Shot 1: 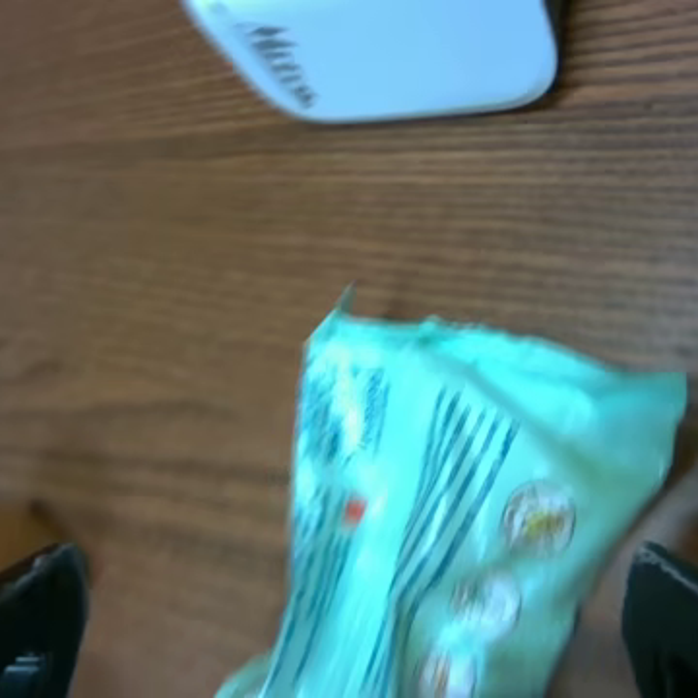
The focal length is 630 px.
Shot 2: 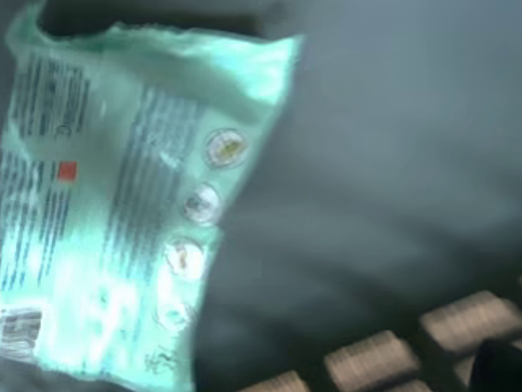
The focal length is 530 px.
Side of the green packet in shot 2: left.
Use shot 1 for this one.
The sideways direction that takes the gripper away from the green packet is left.
